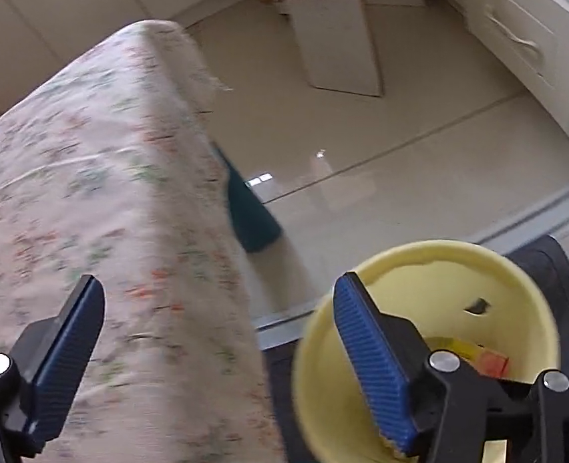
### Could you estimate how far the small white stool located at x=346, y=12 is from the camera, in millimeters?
638

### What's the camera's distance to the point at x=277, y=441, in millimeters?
241

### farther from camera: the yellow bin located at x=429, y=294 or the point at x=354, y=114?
point at x=354, y=114

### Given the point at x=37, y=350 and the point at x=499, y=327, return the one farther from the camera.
point at x=499, y=327

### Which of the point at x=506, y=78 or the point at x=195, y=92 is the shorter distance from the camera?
point at x=195, y=92

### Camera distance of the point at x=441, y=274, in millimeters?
362

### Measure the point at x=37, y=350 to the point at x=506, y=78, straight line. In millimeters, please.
841

